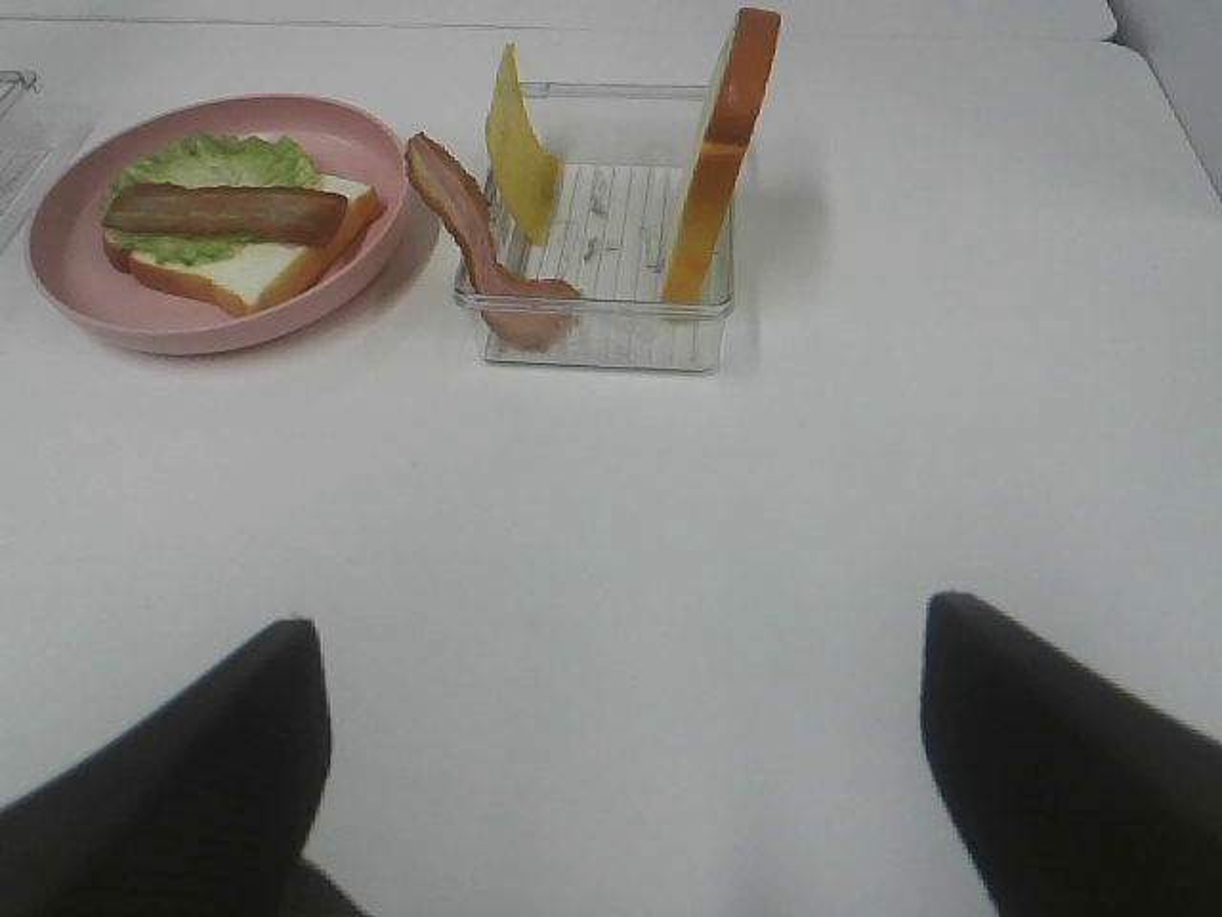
To centre the sandwich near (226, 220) in the shot, which way should the camera pan, right or left?
Options: right | left

left

When the sandwich is dragged toward the photo's centre, which side of it leads, left or right?
Options: left | right

right

